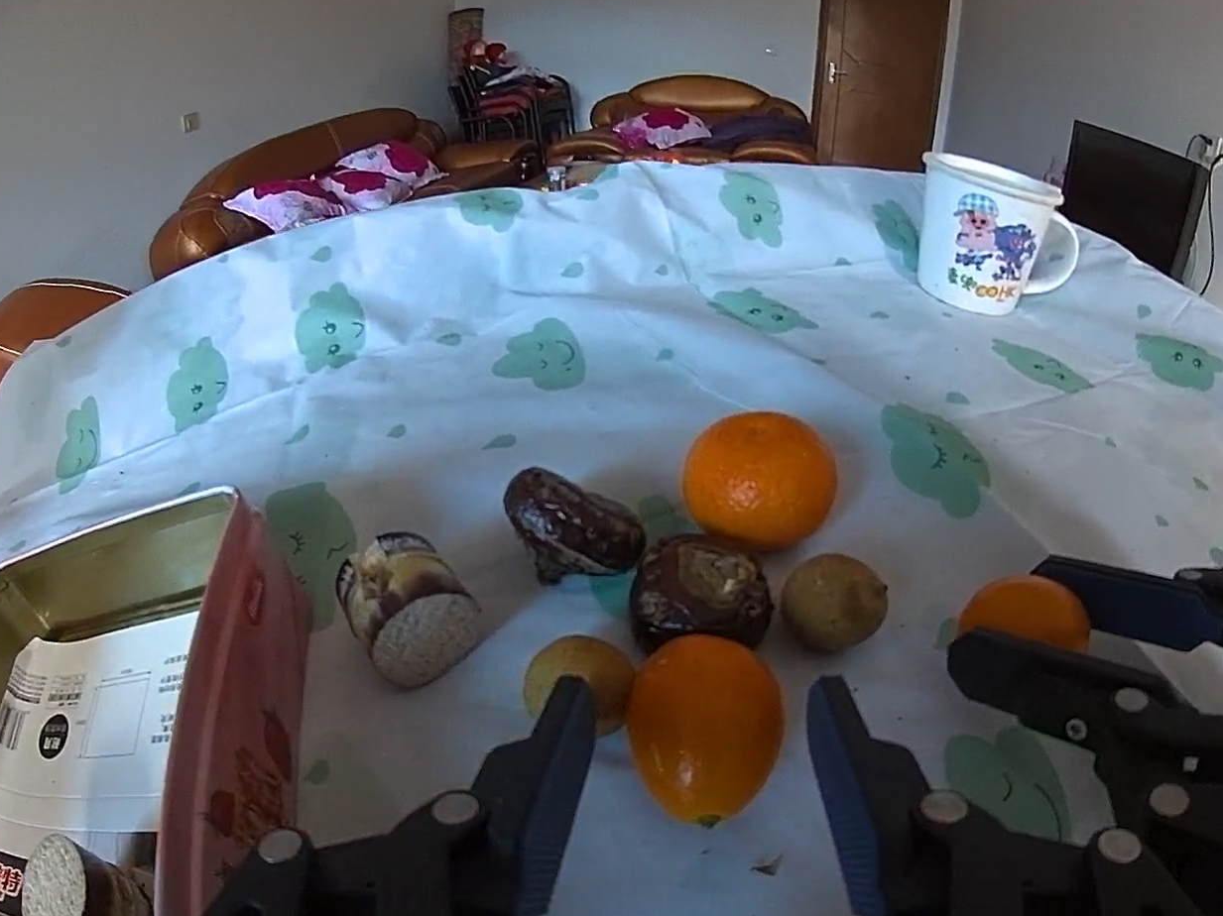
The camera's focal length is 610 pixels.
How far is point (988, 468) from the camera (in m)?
0.22
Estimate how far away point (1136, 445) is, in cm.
25.2
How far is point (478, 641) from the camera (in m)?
0.16
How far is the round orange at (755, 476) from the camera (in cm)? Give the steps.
True size ≈ 4.7 cm
Edges: (688, 453), (834, 504)
Size in pixels = √((834 − 688)² + (504 − 453)²) = 155 px
Distance from the camera = focal length × true size ÷ size in pixels = 610 × 4.7 ÷ 155 = 18.5 cm
